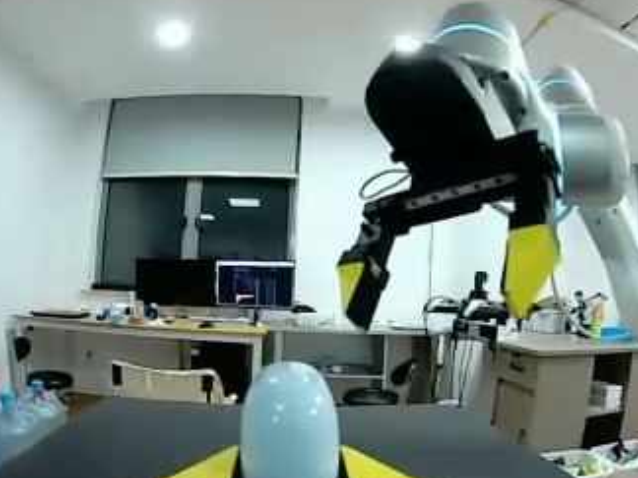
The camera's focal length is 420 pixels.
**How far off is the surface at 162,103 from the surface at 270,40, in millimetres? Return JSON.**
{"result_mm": 1245}

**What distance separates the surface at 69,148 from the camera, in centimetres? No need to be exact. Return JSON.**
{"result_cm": 287}

